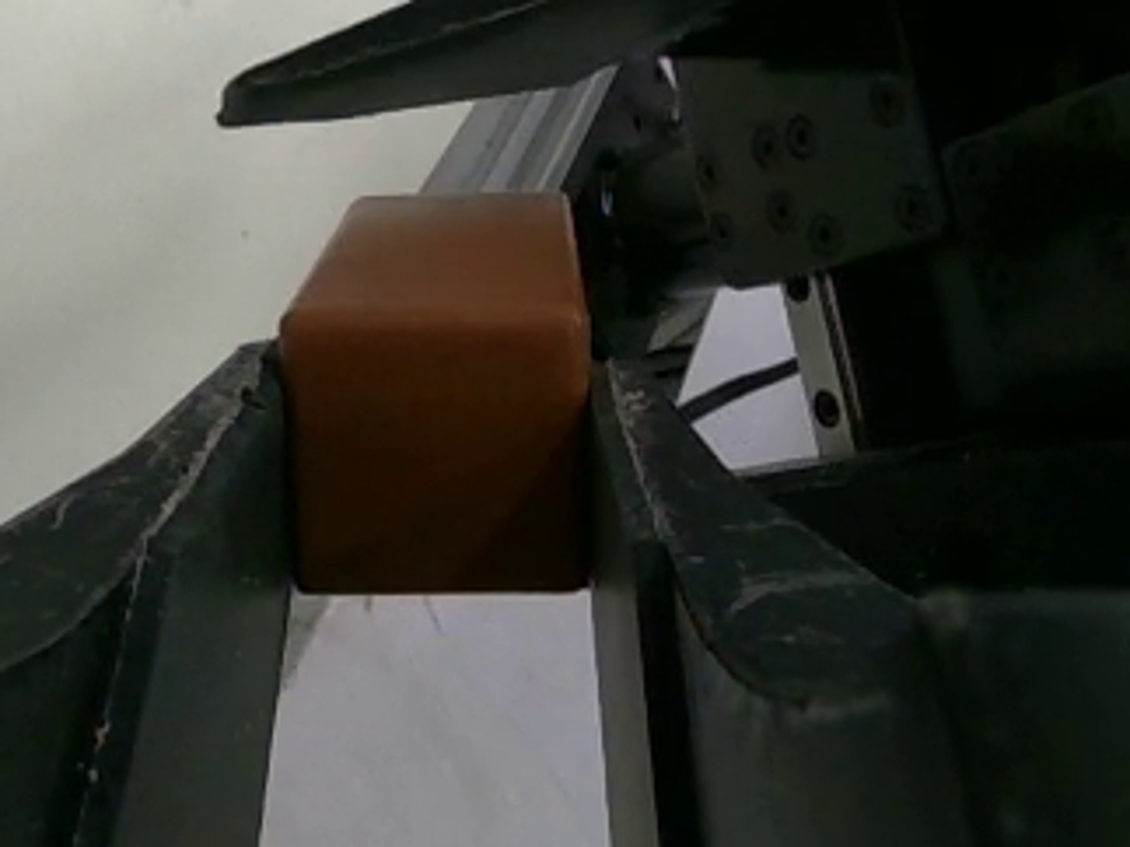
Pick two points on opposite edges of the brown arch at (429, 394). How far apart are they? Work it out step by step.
Actual size ≈ 2.9 cm
Opposite edges: (290, 398), (590, 390)
Size in pixels = sqrt((590 - 290)^2 + (398 - 390)^2) = 300 px
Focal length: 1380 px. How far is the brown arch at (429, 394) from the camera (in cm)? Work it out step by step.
Distance = focal length * actual size / size in pixels = 1380 * 2.9 / 300 = 13.3 cm
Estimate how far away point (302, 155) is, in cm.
41.0
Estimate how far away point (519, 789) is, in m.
0.425
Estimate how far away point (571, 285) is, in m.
0.140
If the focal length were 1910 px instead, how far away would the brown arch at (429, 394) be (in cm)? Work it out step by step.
Distance = focal length * actual size / size in pixels = 1910 * 2.9 / 300 = 18.5 cm
